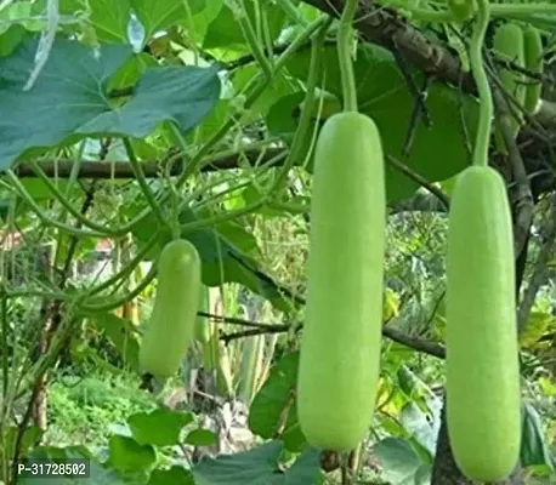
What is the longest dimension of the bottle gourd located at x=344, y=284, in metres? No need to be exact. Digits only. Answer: 0.4
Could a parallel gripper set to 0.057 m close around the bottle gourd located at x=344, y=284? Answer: No
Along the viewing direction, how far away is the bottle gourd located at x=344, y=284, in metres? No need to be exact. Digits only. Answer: 1.9
